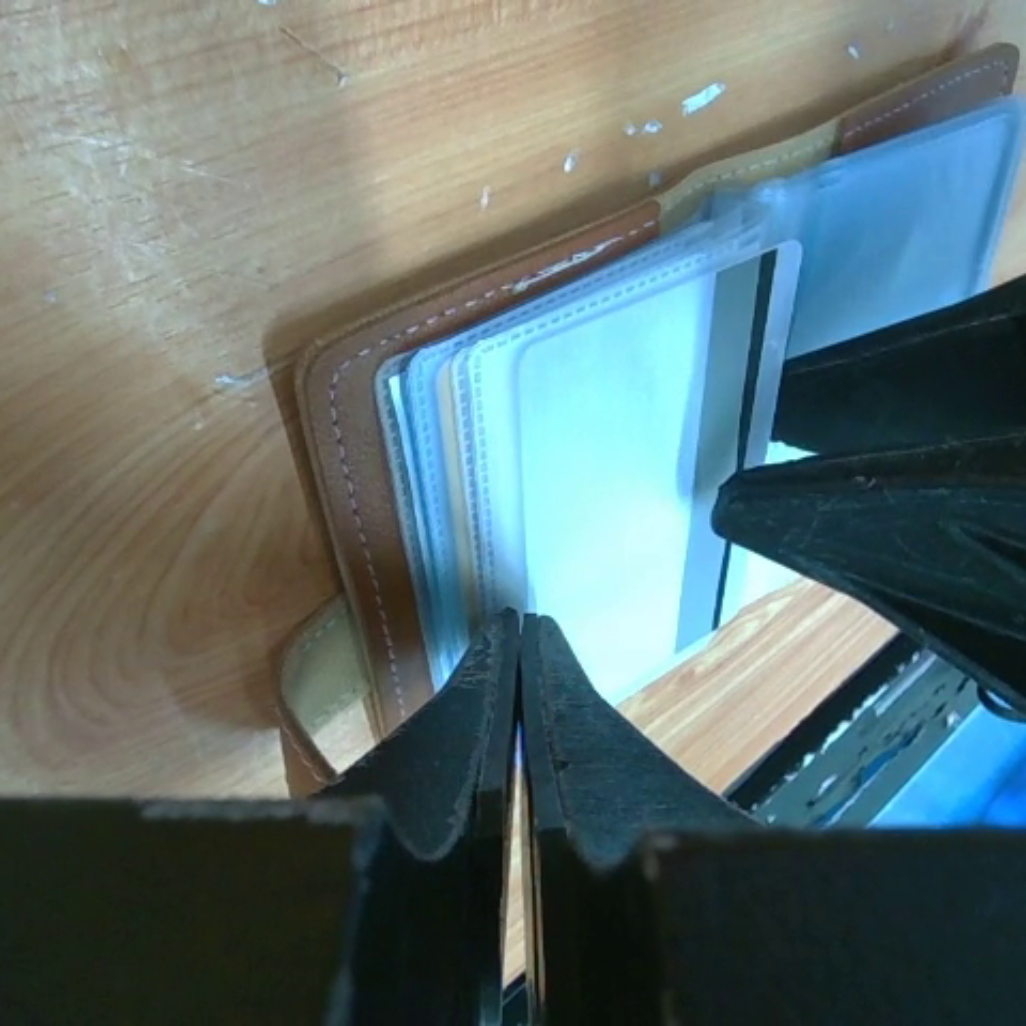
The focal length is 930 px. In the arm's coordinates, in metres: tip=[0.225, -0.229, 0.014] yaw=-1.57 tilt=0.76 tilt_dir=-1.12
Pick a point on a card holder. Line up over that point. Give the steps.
Card holder: pixel (336, 379)
Going straight down, the gripper lands at: (479, 601)
Error right in the picture: about -0.025 m
Error up in the picture: about 0.049 m
Picture right, in the arm's axes = (cos(yaw), sin(yaw)) = (cos(-1.57), sin(-1.57)) = (0.001, -1.000)
Picture up, in the arm's axes = (-sin(yaw), cos(yaw)) = (1.000, 0.001)
Move = error right * picture right + error up * picture up = -0.025 * (0.001, -1.000) + 0.049 * (1.000, 0.001) = (0.049, 0.025) m
Goal = tip + move = (0.225, -0.229) + (0.049, 0.025) = (0.274, -0.204) m
Length of the move = sqrt(0.049^2 + 0.025^2) = 0.055 m
Already lined up (within 0.02 m)? 0.055 >= 0.02, so no
